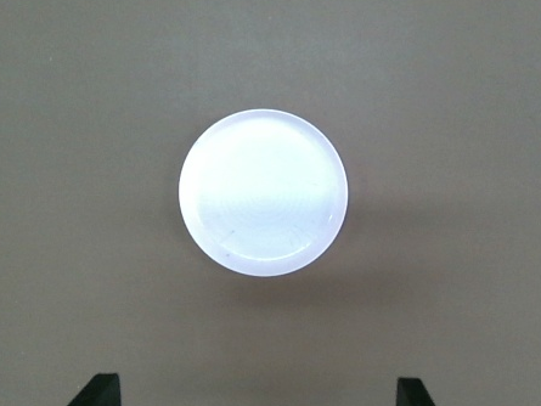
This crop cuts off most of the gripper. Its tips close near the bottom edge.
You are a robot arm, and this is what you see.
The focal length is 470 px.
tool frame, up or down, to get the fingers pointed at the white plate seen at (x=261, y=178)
In the gripper's own frame, the vertical direction toward the white plate seen at (x=261, y=178) is up.

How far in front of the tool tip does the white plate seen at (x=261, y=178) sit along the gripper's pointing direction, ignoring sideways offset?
The approach-axis offset between the TCP and the white plate is 37.0 cm.

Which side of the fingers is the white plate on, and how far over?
I need to move sideways to line up with the white plate, and the move is 2.1 cm to the left.

